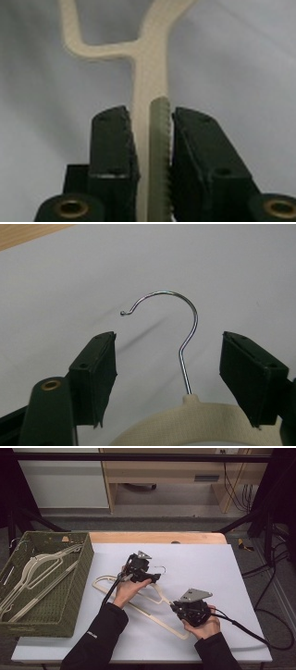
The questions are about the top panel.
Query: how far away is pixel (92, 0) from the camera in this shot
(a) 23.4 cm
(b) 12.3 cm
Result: a
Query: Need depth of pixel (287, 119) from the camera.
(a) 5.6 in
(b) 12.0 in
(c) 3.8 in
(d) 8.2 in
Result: d
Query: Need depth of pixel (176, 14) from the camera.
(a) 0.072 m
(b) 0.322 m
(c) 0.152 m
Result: c
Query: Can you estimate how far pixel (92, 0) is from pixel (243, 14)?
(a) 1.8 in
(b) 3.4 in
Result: b
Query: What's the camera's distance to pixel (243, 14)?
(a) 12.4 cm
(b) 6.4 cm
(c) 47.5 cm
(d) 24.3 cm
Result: d
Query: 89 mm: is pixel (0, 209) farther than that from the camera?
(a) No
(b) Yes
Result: b
